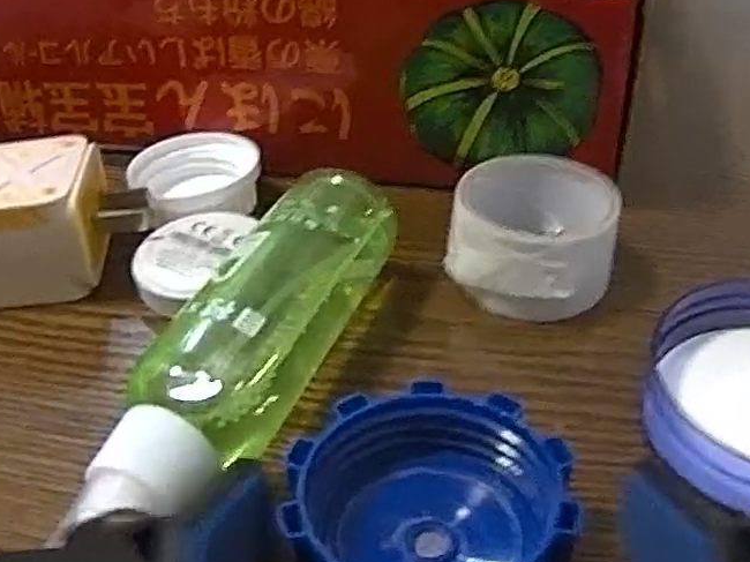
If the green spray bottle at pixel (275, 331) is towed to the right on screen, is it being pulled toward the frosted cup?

Yes

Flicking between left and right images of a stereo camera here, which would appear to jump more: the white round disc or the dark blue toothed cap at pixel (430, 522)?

The dark blue toothed cap

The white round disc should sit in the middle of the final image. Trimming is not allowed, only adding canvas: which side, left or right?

Left

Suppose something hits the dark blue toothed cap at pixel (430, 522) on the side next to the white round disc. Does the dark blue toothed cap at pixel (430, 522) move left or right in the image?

Right

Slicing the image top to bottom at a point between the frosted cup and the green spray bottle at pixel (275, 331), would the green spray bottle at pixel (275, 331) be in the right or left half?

Left

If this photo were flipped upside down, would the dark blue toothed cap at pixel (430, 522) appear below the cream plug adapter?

No

